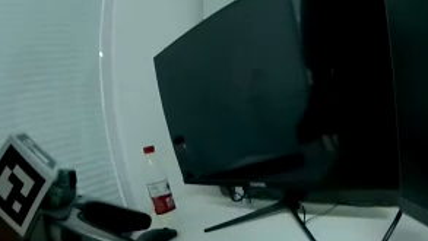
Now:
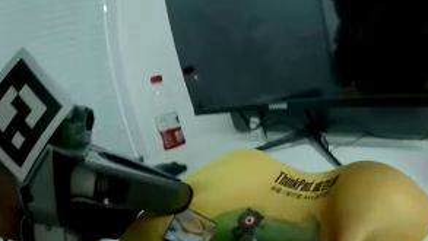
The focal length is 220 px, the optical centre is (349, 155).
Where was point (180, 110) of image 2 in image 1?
[170, 178]
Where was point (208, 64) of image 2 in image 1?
[196, 138]
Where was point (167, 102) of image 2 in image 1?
[158, 171]
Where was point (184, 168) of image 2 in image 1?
[175, 233]
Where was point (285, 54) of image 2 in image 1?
[262, 140]
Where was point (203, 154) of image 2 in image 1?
[191, 219]
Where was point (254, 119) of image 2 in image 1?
[239, 189]
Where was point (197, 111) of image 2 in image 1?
[187, 180]
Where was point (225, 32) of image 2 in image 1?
[210, 115]
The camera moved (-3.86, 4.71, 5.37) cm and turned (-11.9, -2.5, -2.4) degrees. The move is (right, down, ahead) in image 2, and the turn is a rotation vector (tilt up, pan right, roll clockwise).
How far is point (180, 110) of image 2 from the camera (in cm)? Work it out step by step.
Same point in image 1: (170, 178)
Lens distortion: too large to triangulate
Depth: about 67.0 cm
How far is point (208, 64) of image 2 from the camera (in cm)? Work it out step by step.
Same point in image 1: (196, 138)
Lens distortion: too large to triangulate
Depth: about 40.9 cm
